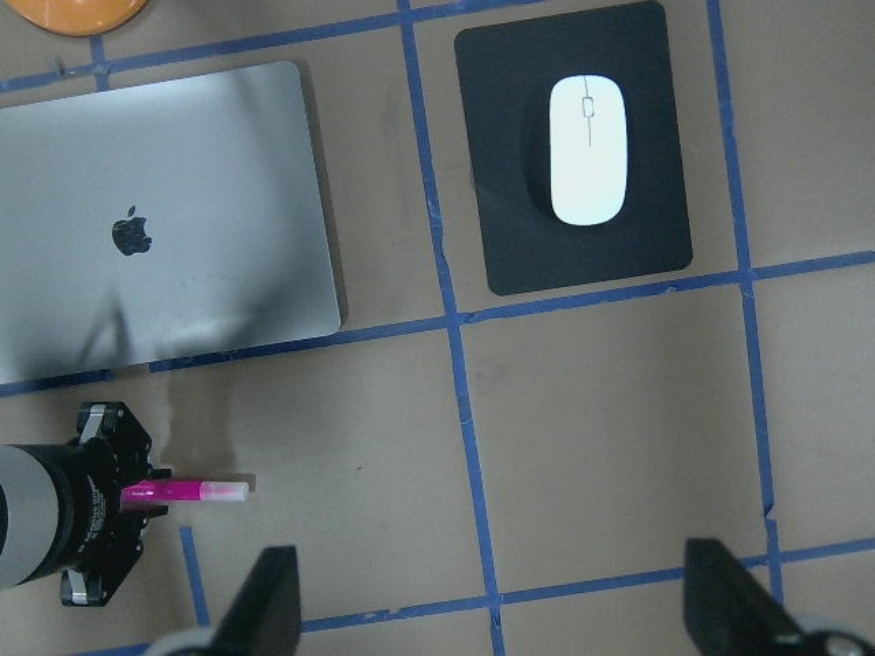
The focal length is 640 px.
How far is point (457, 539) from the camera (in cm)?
52.6
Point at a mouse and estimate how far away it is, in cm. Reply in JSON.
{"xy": [588, 108], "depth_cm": 47.0}
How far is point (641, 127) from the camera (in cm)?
49.1
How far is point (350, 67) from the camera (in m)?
0.485
